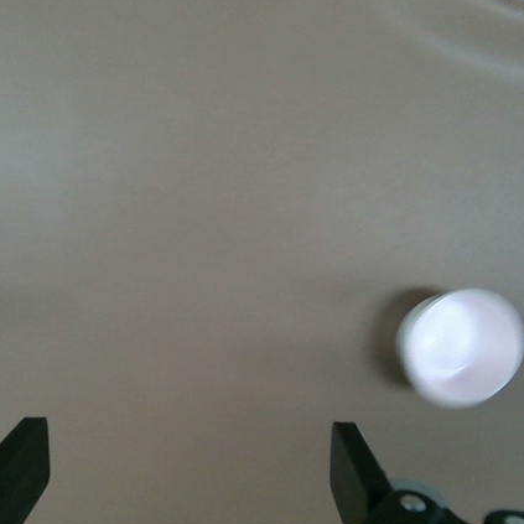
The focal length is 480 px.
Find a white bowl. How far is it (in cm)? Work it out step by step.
Pixel: (460, 342)
Edge pixels: (444, 294), (483, 400)
Size in the image = sqrt((483 - 444)^2 + (400 - 294)^2) = 113 px
True size: about 12.1 cm
Depth = focal length * true size / size in the image = 480 * 12.1 / 113 = 51.4 cm
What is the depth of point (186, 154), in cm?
51.0
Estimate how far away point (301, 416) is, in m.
0.540
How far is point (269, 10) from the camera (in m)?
0.500
